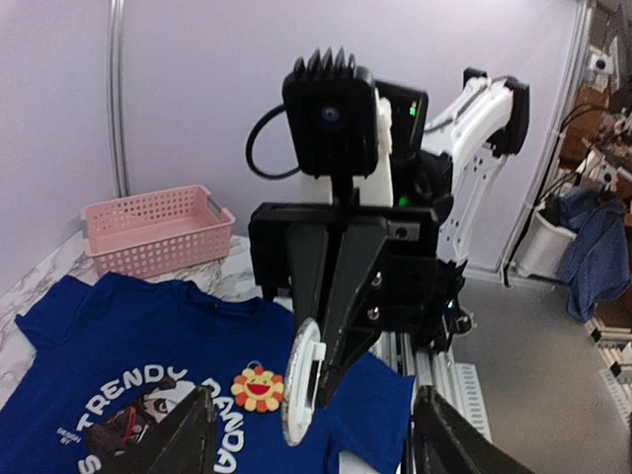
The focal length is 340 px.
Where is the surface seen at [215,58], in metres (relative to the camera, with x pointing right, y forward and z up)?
(-0.211, 0.644, 0.375)

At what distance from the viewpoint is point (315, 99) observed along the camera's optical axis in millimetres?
115

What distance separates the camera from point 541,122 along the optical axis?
1.948ft

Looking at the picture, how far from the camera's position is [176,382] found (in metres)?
0.402

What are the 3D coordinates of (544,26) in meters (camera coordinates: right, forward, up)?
(0.482, 0.493, 0.428)

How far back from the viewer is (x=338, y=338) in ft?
0.413

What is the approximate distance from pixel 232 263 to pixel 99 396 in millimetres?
371

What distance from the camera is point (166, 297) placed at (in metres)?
0.539

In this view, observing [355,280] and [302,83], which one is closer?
[302,83]

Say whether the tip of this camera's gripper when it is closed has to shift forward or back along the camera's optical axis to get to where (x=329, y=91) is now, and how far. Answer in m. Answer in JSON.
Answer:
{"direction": "forward", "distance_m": 0.018}

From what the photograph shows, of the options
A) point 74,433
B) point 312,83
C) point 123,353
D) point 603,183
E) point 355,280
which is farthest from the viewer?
point 603,183

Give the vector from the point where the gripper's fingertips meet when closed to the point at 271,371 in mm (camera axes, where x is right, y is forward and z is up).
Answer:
(-58, 342, -140)

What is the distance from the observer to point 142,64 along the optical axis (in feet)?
2.181

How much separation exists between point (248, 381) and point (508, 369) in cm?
45.0

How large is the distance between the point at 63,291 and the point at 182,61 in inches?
21.38

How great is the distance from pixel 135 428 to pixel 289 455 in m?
0.195

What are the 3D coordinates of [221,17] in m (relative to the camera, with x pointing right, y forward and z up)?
(-0.193, 0.597, 0.455)

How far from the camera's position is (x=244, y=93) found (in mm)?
674

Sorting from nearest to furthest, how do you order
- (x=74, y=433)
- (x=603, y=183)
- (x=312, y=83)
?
(x=312, y=83) → (x=74, y=433) → (x=603, y=183)

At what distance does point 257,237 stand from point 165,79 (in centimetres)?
69.1

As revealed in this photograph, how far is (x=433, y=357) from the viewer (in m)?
0.524

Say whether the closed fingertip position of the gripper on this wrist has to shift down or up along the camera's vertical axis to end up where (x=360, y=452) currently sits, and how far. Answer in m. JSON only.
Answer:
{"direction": "down", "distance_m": 0.212}

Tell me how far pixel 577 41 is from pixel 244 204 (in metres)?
0.864

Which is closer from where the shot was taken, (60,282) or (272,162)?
(60,282)

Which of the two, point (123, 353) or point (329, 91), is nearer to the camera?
point (329, 91)

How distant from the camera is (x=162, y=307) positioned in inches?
20.42

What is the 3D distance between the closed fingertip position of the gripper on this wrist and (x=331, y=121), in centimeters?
9.8
